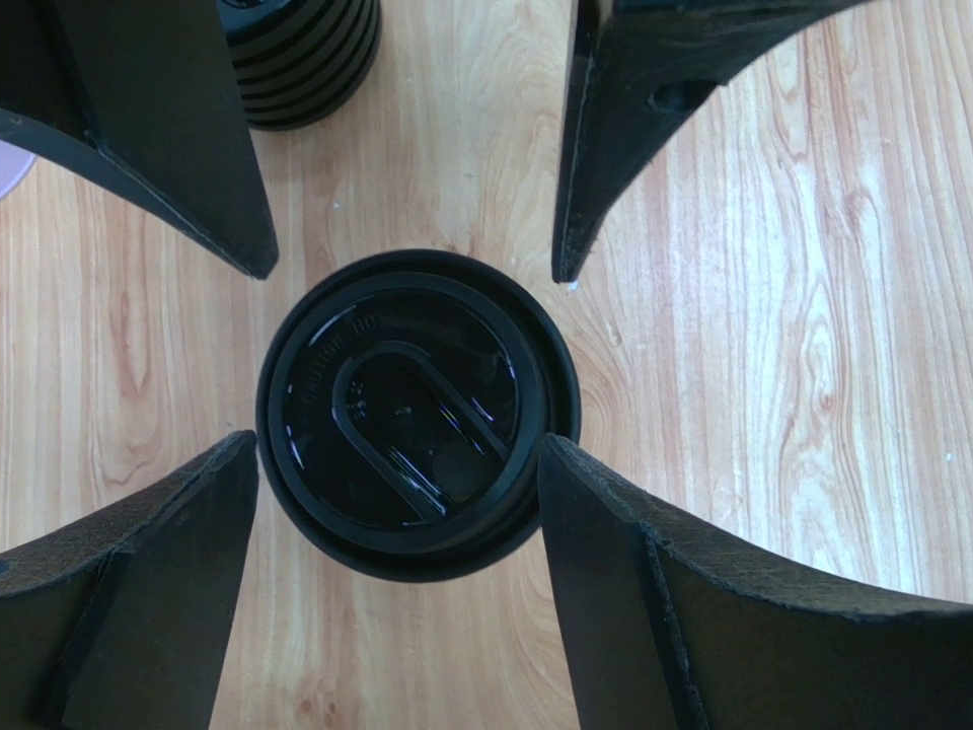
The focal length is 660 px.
Given the gripper's current pointing direction, how far ahead of the fingertips is the round black lid at x=417, y=414? Answer in cm. Tell me briefly.
Answer: 1.4 centimetres along the approach axis.
